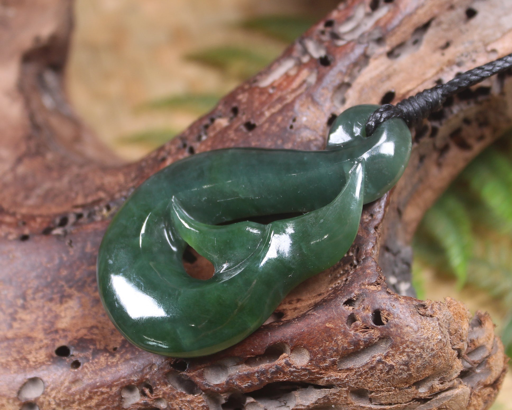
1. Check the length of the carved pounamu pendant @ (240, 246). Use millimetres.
48 millimetres
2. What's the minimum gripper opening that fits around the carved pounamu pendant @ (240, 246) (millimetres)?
23 millimetres
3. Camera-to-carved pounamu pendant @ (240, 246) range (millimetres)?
96 millimetres
